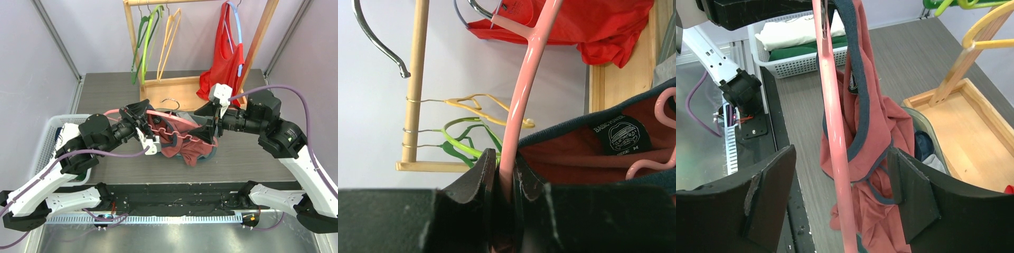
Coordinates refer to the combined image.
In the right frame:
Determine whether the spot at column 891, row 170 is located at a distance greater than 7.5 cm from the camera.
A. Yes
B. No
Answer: A
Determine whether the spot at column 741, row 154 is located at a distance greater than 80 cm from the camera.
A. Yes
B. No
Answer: B
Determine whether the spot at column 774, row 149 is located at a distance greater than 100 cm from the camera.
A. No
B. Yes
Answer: A
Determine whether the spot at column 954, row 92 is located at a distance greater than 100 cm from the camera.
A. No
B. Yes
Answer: A
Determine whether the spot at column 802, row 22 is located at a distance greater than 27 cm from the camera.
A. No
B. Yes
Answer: B
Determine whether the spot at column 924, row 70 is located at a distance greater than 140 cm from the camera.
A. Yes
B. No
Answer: B
